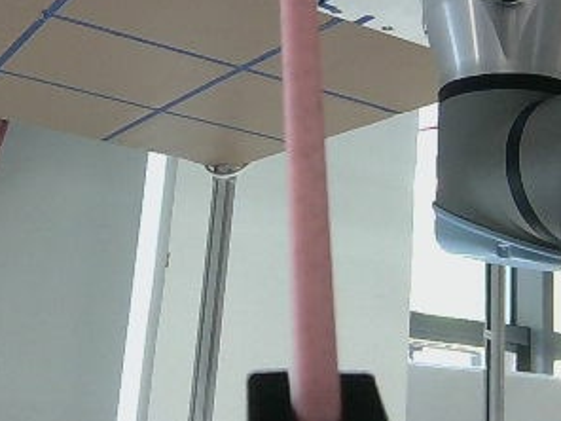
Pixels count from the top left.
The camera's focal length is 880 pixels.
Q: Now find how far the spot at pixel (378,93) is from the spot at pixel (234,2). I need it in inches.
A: Straight line: 11.3 inches.
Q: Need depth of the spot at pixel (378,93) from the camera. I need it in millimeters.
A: The depth is 1069 millimeters.
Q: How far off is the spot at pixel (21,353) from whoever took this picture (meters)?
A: 2.472 meters or so.
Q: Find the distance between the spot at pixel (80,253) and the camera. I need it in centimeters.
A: About 257.6 centimeters.
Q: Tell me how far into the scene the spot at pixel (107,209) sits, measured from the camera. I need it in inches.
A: Around 103.5 inches.
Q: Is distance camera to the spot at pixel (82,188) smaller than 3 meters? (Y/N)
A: Y
